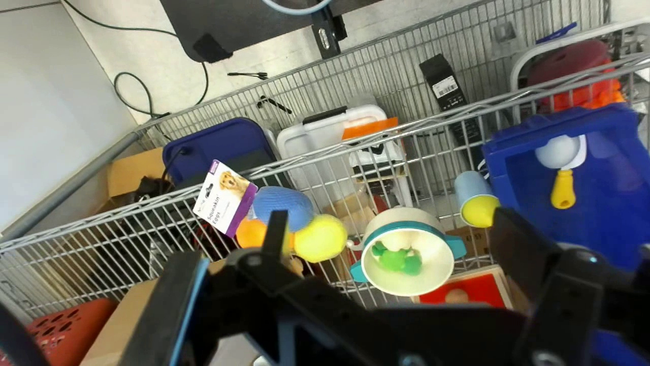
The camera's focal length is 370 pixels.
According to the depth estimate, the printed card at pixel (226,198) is 538 mm from the camera.
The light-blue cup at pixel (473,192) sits 441 mm from the camera.
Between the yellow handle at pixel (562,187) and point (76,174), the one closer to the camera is the yellow handle at pixel (562,187).
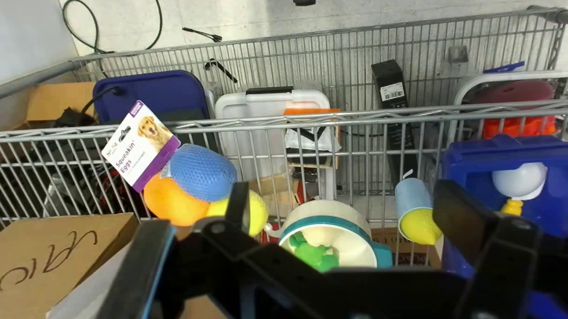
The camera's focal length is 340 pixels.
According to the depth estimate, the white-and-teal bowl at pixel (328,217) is 401 mm from the camera.
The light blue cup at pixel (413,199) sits 372 mm from the camera.
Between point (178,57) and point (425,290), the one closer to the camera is point (425,290).
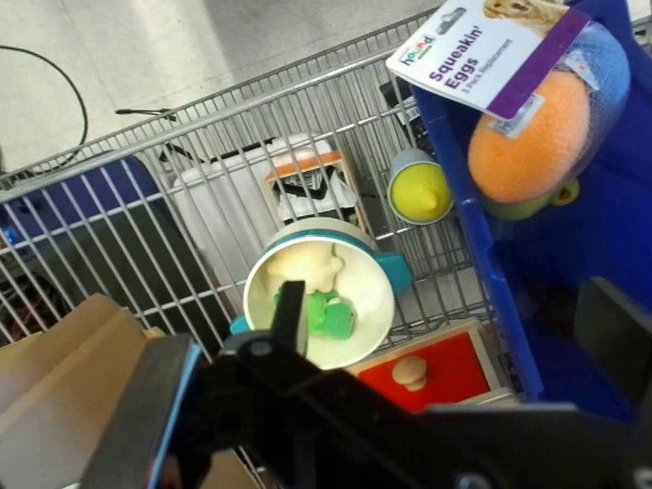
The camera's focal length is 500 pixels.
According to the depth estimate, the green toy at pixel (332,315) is 444 mm from the camera.
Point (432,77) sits 259 mm from the camera.
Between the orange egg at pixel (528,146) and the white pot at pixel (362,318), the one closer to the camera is the orange egg.
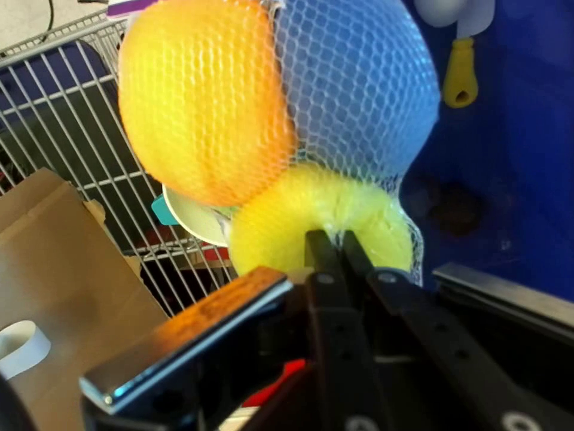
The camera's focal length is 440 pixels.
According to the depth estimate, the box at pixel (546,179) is 343 mm from the camera.
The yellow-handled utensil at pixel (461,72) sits 360 mm from the camera.
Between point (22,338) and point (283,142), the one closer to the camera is point (283,142).
